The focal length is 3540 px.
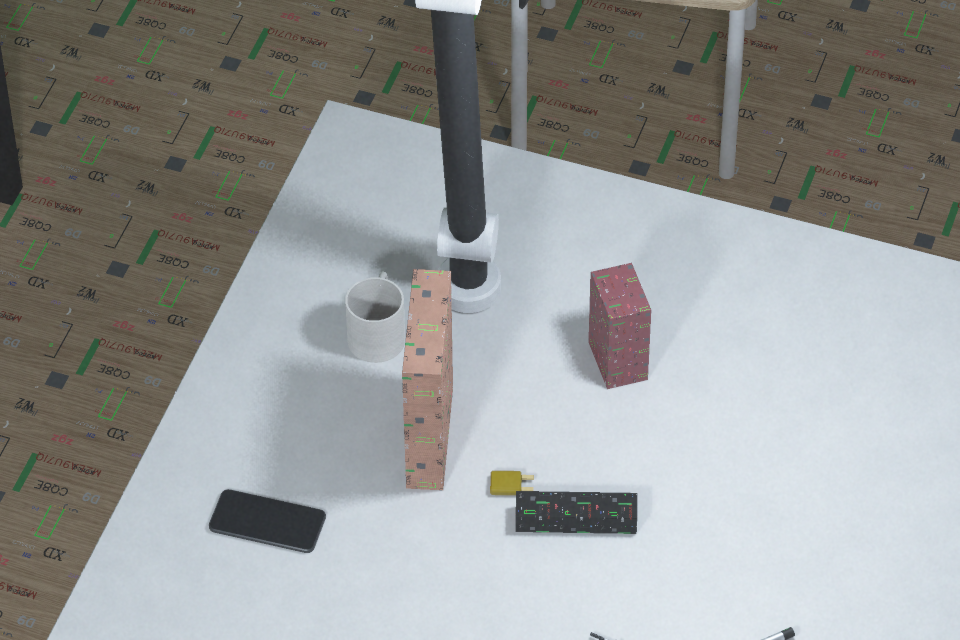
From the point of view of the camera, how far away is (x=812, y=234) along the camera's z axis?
5422mm

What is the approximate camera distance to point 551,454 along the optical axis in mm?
5154

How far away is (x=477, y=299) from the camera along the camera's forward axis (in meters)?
5.301

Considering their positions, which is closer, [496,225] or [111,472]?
[496,225]

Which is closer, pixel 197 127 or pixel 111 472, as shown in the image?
pixel 111 472

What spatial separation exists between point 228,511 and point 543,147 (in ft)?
5.159

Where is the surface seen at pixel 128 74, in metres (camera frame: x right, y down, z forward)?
(-0.654, -0.457, 6.582)

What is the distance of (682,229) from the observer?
17.816 feet

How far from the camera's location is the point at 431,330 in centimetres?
495.7

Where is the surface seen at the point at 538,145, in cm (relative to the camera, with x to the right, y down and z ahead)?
(10.7, -31.9, 646.2)

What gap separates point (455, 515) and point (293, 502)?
23.5cm

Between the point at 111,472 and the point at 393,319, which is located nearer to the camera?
the point at 393,319

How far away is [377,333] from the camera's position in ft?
17.103

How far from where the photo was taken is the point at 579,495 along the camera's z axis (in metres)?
5.059

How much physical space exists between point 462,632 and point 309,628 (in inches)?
8.45

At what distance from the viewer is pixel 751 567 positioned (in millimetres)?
5023

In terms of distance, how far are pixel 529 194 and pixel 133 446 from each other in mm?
954
